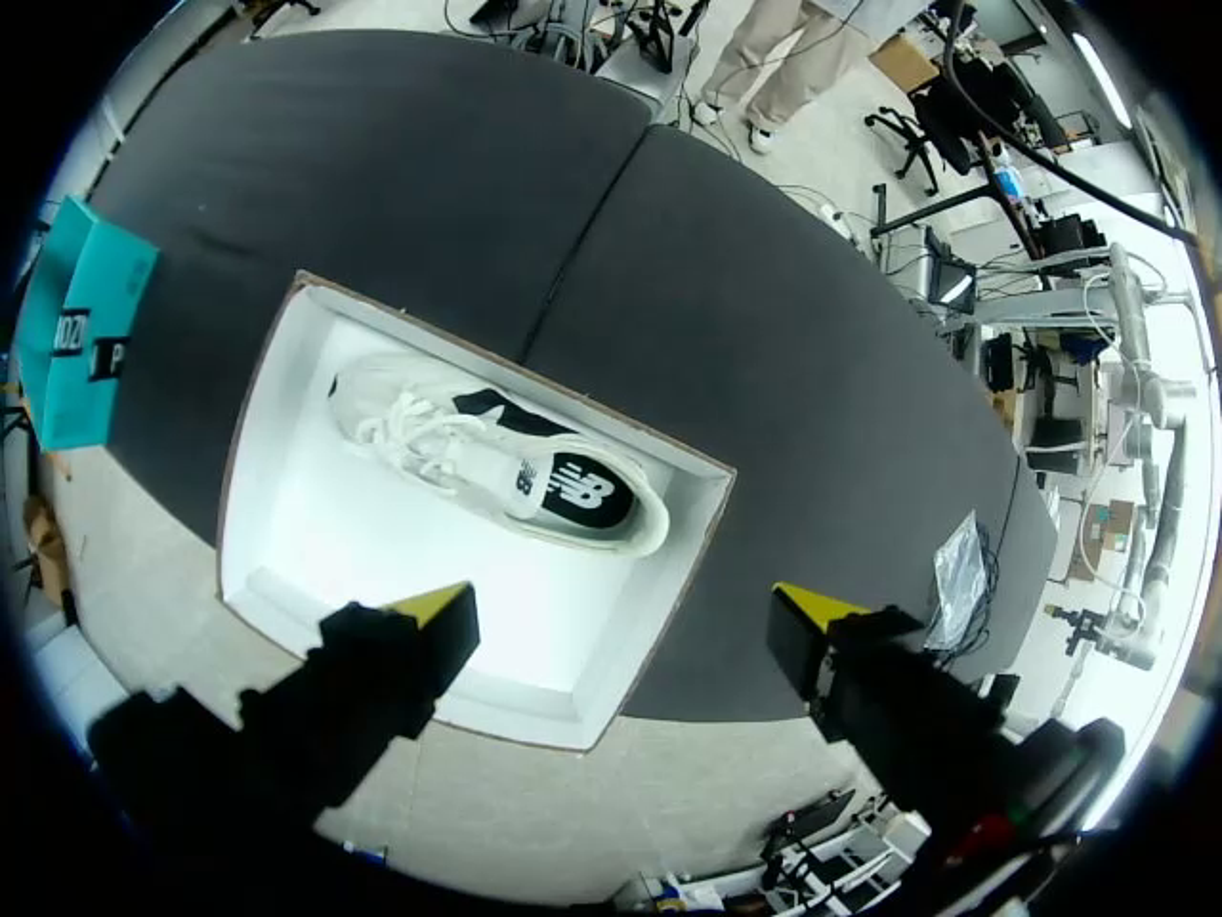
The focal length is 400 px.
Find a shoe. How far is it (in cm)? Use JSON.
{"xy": [434, 421], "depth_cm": 25.9}
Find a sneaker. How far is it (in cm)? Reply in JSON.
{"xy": [760, 138], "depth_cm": 118.0}
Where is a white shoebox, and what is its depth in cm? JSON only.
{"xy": [325, 530], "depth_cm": 30.9}
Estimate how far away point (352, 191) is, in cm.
28.7
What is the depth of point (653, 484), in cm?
38.9
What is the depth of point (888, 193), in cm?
145.3
